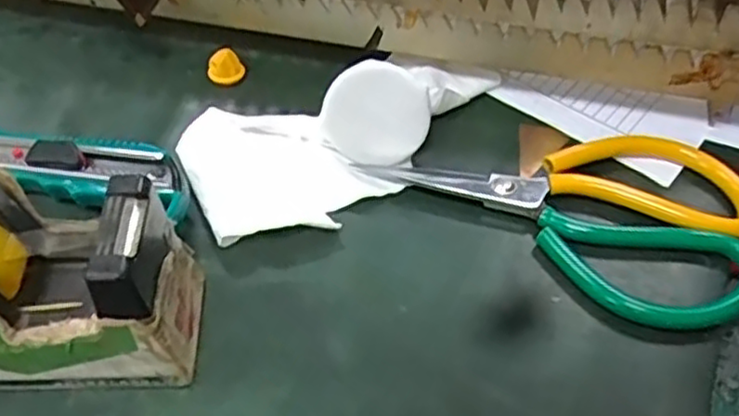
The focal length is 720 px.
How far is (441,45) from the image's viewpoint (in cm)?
38.8

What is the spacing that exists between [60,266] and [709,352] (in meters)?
0.28

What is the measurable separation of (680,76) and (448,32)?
12.0cm

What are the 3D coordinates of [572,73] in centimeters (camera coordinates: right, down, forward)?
(10.7, -7.1, 38.0)

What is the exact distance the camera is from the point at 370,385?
29.7 cm

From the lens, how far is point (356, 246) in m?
0.34

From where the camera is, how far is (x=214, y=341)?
1.021ft

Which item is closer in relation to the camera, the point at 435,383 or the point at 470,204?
the point at 435,383

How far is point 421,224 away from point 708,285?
0.449 ft

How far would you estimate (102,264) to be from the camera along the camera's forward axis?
244 mm

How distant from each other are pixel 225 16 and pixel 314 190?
125 millimetres

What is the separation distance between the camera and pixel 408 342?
311mm

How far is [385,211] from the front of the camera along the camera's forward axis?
0.36 metres

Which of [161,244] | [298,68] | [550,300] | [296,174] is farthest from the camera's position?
[298,68]

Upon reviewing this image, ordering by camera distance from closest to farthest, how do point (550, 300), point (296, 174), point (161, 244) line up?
point (161, 244)
point (550, 300)
point (296, 174)

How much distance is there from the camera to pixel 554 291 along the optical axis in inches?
12.89

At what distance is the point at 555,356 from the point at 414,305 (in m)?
0.06

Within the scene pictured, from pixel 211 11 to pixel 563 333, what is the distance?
260mm

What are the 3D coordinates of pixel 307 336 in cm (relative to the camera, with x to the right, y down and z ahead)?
(-2.7, 5.6, 31.2)

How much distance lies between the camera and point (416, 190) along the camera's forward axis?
0.36 meters

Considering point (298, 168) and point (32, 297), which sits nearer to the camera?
point (32, 297)

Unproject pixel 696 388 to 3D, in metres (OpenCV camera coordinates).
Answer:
(0.136, 0.075, 0.299)
